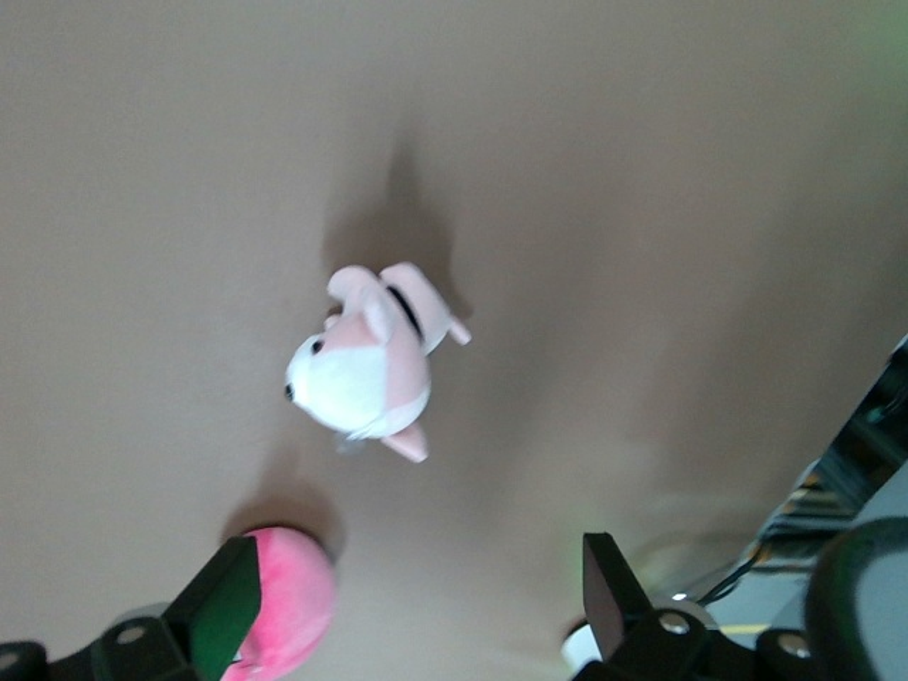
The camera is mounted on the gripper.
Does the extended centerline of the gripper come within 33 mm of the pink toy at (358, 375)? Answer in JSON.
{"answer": false}
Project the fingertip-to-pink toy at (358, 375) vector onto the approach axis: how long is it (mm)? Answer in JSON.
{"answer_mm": 260}
